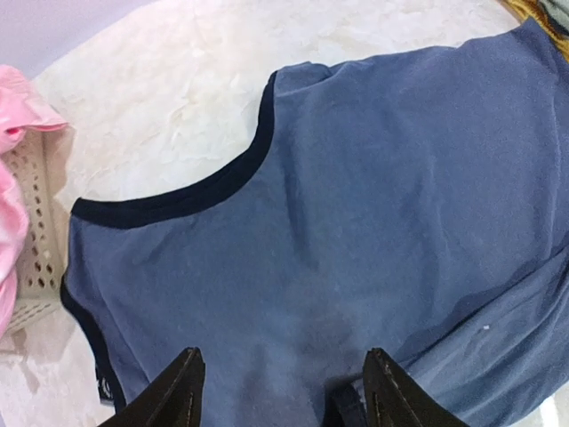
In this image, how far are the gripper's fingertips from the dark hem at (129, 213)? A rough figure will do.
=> 199 mm in a straight line.
